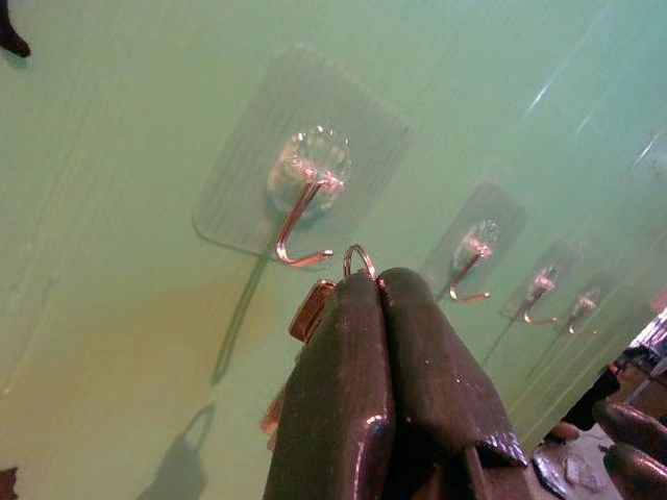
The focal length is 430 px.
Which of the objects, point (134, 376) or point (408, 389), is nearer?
point (408, 389)

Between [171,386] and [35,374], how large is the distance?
0.043 meters

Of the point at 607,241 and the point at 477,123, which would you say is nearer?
the point at 477,123

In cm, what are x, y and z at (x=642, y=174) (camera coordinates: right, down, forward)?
(20.1, -5.1, 27.6)

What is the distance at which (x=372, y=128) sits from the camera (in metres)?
0.140

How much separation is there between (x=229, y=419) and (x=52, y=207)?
114 mm

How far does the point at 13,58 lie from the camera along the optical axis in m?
0.084

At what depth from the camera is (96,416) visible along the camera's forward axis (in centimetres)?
14.0

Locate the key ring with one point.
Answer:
(360, 260)

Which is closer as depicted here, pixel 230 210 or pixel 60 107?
pixel 60 107

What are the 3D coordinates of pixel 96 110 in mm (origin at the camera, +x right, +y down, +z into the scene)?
(-55, -32, 96)

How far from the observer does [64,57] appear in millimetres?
88

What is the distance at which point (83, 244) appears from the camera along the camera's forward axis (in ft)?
0.361

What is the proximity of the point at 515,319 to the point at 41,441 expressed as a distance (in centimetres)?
26.2

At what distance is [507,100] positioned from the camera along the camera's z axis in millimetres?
168

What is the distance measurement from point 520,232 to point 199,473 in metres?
0.196

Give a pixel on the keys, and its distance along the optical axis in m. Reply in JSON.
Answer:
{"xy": [313, 309], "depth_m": 0.127}

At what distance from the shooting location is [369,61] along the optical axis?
0.127 m

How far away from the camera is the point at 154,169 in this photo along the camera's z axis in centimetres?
11.0
